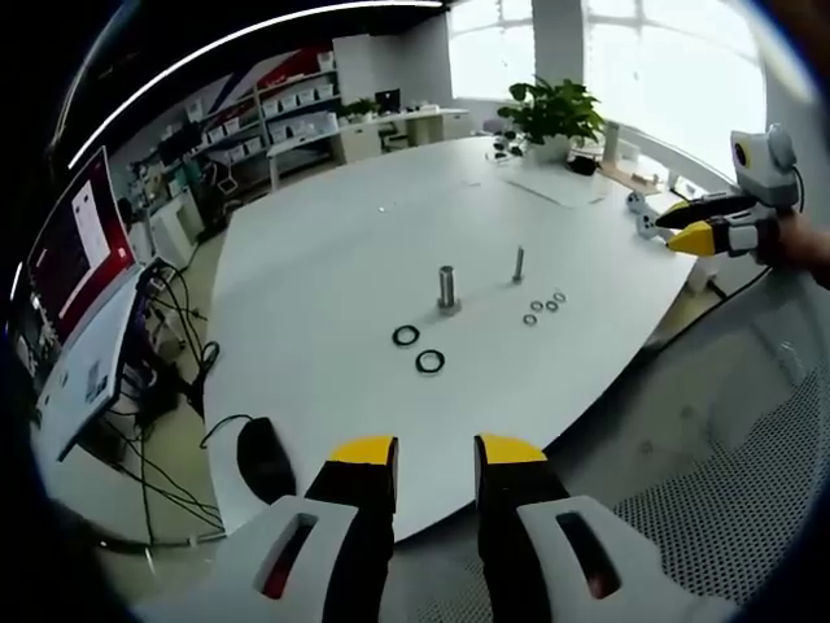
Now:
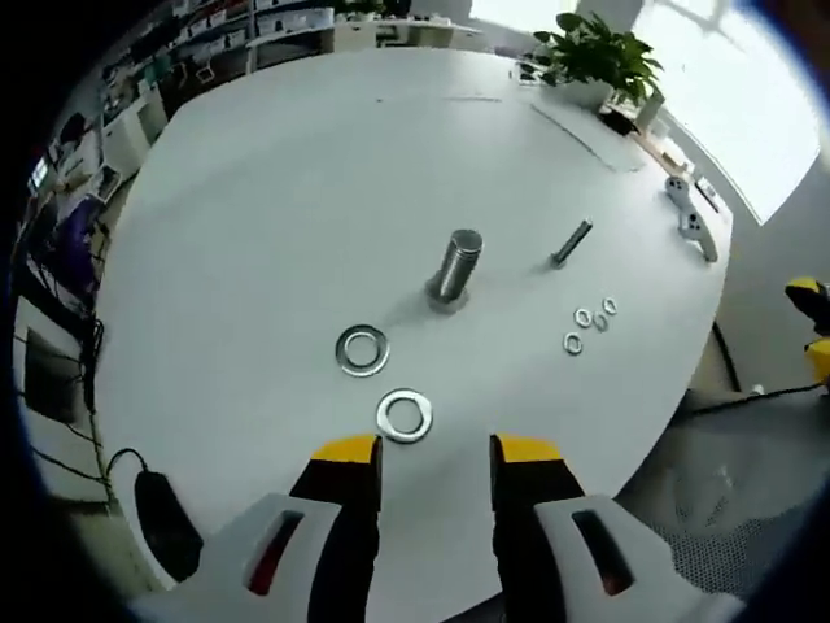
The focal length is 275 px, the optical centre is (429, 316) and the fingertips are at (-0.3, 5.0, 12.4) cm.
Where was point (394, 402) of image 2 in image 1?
[426, 357]
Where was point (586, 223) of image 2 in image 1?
[521, 249]
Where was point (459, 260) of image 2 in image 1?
[446, 282]
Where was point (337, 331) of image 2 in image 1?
[391, 330]
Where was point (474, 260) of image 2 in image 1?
[452, 279]
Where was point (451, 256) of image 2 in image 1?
[443, 281]
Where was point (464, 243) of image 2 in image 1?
[446, 272]
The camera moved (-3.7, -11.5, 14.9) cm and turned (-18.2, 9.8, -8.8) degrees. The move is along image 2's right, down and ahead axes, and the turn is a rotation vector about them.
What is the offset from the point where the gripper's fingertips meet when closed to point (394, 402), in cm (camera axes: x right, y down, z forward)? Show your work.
Same point in image 1: (426, 357)
Lens distortion: small
Without the rotation = (426, 357) rotated by (18.2, -9.8, 8.8) degrees = (379, 264)
Disparity in y = 264 - 402 = -138 px
Pixels from centre = 264 - 316 = -52 px
Depth = (focal length × move down - pixels from centre × move ahead) / disparity = (275 × (-11.5) - (-52) × 14.9) / (-138) = (-3162.5 - (-774.8)) / (-138) = -2387.7 / (-138) = 17.3 cm
Right of the camera ≈ -2.3 cm
Down from the camera ≈ 5.5 cm
Offset = (right, down, depth) - fingertips = (-2.3, 5.5, 17.3) - (-0.3, 5.0, 12.4) = (-2.0, 0.5, 4.9) cm
Between the fingers? no
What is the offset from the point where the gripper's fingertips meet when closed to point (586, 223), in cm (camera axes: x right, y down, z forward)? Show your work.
Same point in image 1: (521, 249)
Lens distortion: too large to triangulate
Depth ≈ 18.6 cm
Right of the camera ≈ 12.6 cm
Down from the camera ≈ -7.5 cm
Offset = (right, down, depth) - fingertips = (12.6, -7.5, 18.6) - (-0.3, 5.0, 12.4) = (12.9, -12.5, 6.2) cm
Between the fingers? no
